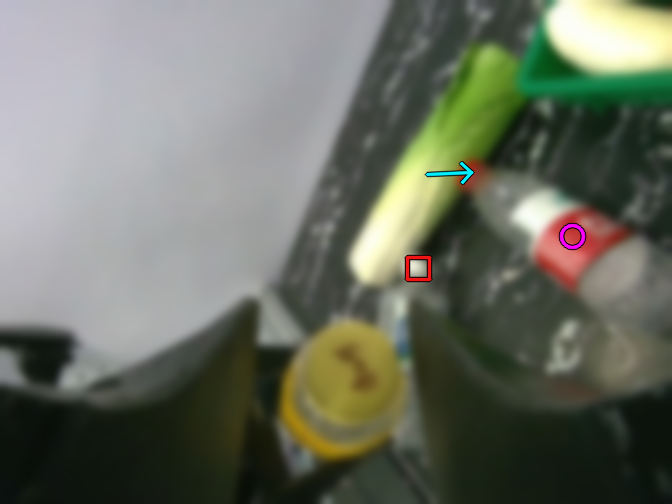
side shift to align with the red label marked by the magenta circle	18 cm right.
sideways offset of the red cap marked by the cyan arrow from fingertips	14 cm right.
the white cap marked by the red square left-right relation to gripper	Right.
